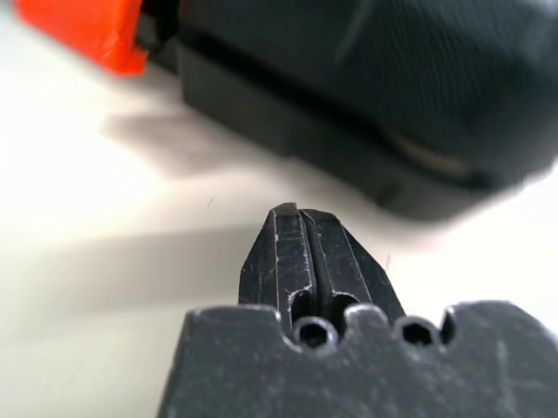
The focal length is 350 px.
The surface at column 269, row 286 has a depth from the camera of 0.063 m.
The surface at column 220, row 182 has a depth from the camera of 0.120 m.
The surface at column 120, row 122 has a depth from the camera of 0.125 m.
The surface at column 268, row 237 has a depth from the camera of 0.074 m.
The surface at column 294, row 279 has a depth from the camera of 0.063 m.
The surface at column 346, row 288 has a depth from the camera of 0.062 m.
